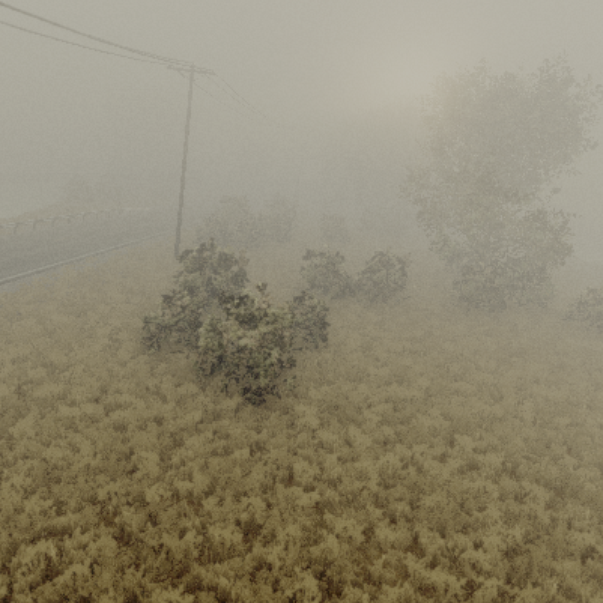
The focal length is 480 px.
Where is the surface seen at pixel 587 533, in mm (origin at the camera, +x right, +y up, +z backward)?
(5854, -4664, -10069)

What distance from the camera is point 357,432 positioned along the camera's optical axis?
521 inches

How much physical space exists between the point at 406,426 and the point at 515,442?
2.92 meters

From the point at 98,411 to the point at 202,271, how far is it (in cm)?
804

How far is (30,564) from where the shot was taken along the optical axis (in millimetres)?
8925

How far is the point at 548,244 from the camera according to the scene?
2610 centimetres

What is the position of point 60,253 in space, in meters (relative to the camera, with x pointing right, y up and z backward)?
(-14.55, 3.08, -29.95)

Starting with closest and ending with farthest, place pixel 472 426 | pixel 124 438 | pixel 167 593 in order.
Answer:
pixel 167 593 → pixel 124 438 → pixel 472 426

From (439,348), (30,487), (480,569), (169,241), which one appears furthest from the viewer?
(169,241)

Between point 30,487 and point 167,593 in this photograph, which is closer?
point 167,593

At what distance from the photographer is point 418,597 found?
29.1 feet

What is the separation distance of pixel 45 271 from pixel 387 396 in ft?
66.8

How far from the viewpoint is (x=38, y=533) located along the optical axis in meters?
9.78

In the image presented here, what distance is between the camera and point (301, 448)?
43.1 feet

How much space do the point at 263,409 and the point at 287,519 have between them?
4.47 meters

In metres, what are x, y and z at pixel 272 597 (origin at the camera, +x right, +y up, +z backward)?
(-0.44, -4.91, -8.70)

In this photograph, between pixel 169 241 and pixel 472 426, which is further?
pixel 169 241

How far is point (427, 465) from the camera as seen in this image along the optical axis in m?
12.3

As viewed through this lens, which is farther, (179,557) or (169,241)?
(169,241)

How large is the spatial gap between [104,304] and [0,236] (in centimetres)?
1682

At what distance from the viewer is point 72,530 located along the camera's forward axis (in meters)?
9.89

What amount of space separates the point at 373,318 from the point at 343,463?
11.5 metres
